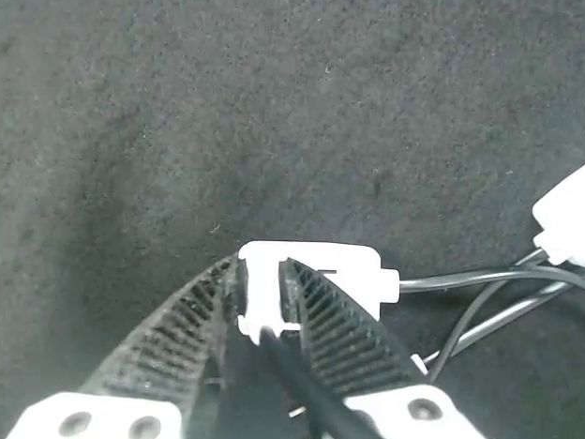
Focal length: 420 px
Depth of the surface at [455, 351] from the viewer in centimetres? Answer in a sentence.
Answer: The z-distance from the camera to the surface at [455, 351] is 16.0 centimetres.
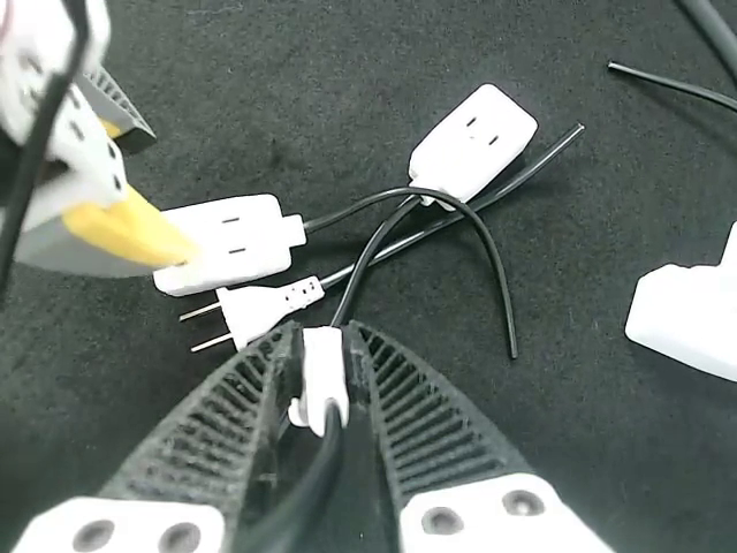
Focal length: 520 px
Depth of the surface at [131, 35] from the viewer in centimetres? Answer in a sentence.
Answer: The z-distance from the camera to the surface at [131, 35] is 23.7 centimetres.
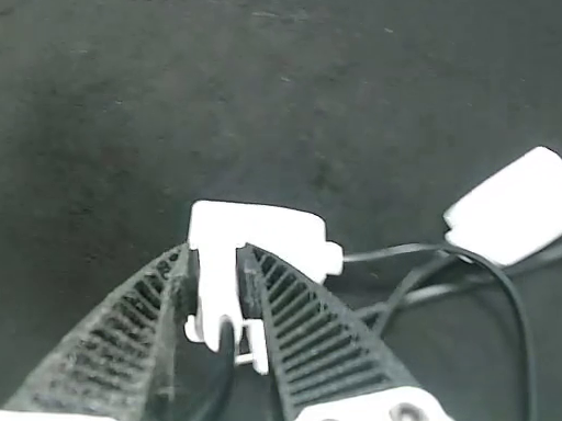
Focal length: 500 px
Depth of the surface at [367, 352] from the viewer in centimetres? Answer in a sentence.
Answer: The z-distance from the camera to the surface at [367, 352] is 9.3 centimetres.
